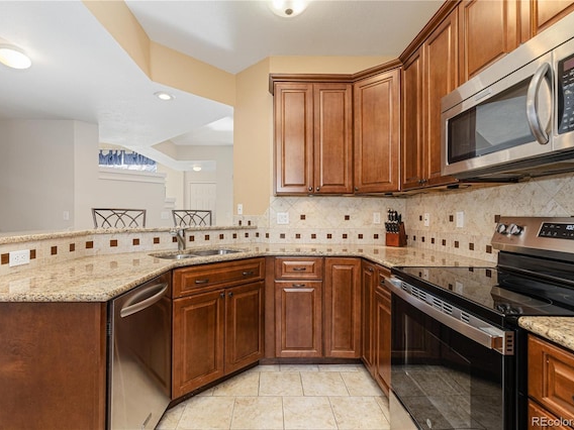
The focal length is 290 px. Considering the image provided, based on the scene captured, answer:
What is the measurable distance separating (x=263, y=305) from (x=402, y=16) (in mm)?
2494

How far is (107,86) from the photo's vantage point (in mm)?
2784

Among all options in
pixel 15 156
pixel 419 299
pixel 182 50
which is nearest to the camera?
pixel 419 299

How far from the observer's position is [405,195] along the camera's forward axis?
110 inches

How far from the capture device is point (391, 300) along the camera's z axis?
5.51ft

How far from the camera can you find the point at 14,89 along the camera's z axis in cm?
299

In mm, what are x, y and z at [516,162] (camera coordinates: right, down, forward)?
(917, -213, 1209)

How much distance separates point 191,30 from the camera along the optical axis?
2371 millimetres

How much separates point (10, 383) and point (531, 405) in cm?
173

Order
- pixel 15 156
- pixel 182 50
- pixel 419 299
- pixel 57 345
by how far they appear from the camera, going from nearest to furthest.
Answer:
1. pixel 57 345
2. pixel 419 299
3. pixel 182 50
4. pixel 15 156

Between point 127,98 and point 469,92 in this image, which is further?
point 127,98

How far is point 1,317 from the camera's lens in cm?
105

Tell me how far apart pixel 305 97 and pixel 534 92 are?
5.88 ft

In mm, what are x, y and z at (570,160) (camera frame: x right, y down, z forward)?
(1000, -192, 1078)

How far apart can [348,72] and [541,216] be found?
2.02m

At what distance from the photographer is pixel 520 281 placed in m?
1.36

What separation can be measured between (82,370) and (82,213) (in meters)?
4.06

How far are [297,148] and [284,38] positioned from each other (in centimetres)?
96

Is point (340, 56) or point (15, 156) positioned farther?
point (15, 156)

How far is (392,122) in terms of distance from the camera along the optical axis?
2372 millimetres

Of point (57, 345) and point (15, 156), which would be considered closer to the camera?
point (57, 345)

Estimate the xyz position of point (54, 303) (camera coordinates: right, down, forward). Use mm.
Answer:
(-898, 340, 1078)

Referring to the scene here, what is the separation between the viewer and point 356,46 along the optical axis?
2671 mm
